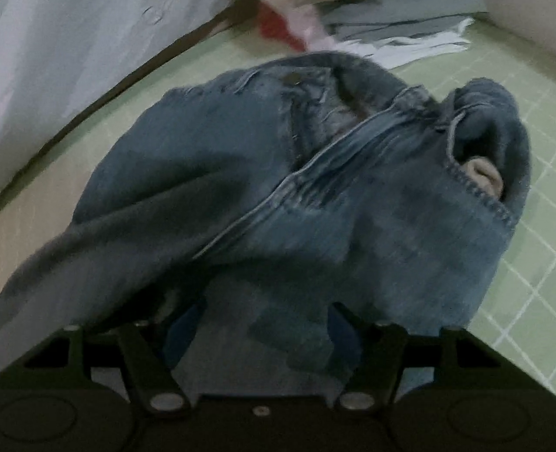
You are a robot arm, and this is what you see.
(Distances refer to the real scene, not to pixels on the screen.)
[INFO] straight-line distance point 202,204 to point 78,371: 171 mm
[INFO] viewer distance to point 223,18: 494 mm
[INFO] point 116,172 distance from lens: 238 mm
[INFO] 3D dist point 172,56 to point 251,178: 418 mm
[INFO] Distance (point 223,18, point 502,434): 630 mm
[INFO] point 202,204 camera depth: 222 mm
